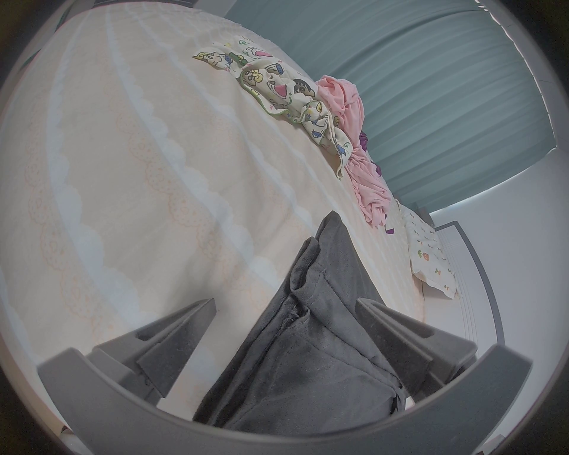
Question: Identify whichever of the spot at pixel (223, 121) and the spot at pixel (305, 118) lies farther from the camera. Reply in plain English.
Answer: Between the spot at pixel (223, 121) and the spot at pixel (305, 118), the one lying at greater depth is the spot at pixel (305, 118).

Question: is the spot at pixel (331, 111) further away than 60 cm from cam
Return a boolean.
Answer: False

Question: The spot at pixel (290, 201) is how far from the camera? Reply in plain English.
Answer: The spot at pixel (290, 201) lies at roughly 16.1 cm from the camera.

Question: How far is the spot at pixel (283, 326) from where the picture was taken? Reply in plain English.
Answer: The depth of the spot at pixel (283, 326) is 9.9 cm.

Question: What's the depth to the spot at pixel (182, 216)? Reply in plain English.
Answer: The distance between the lens and the spot at pixel (182, 216) is 8.4 cm.

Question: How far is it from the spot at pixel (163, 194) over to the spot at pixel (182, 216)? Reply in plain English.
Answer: As the crow flies, the spot at pixel (163, 194) to the spot at pixel (182, 216) is 1.9 cm.

